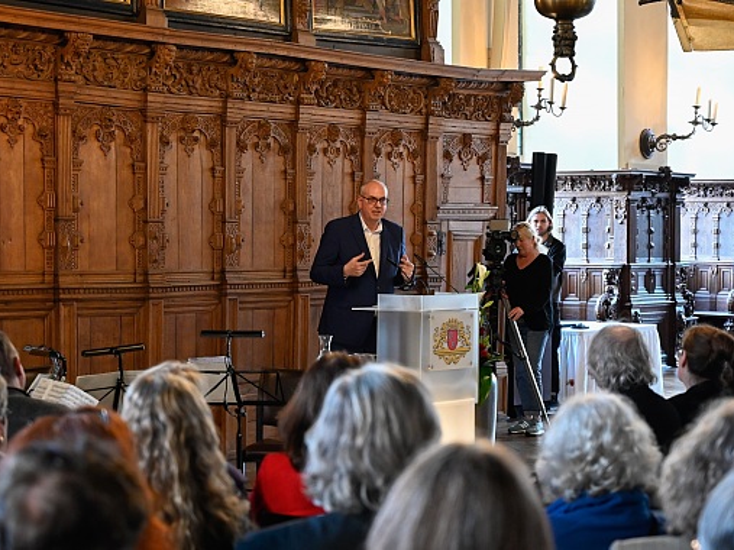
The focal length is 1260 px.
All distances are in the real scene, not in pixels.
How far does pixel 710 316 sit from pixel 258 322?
8.47m

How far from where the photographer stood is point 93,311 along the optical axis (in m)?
7.99

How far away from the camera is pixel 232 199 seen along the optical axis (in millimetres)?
8756

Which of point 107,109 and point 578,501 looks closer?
point 578,501

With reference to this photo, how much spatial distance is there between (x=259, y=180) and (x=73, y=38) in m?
1.83

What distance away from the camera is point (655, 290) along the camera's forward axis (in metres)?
15.2

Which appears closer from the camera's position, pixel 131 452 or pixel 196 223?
pixel 131 452

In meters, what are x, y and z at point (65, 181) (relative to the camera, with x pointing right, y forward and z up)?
(-1.88, 7.86, 0.58)

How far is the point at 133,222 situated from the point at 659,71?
29.3ft

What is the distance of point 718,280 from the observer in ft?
54.2

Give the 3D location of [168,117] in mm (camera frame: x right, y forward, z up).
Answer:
(-1328, 8420, 1051)

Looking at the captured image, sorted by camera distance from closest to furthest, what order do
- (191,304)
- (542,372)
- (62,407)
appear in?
1. (62,407)
2. (191,304)
3. (542,372)

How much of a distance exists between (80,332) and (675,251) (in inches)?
369

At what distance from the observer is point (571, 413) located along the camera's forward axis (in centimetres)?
309

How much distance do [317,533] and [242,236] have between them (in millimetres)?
6413

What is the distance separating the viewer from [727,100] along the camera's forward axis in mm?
17696

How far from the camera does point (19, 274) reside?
767 centimetres

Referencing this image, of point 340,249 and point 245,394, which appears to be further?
point 245,394

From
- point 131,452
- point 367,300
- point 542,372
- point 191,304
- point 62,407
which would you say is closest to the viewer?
point 131,452

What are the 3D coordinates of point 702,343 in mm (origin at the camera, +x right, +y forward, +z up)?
(1336, 5006, -273)

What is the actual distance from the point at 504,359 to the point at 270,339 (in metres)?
1.73

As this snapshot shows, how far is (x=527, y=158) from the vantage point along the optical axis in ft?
49.6

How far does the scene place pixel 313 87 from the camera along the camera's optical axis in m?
9.12
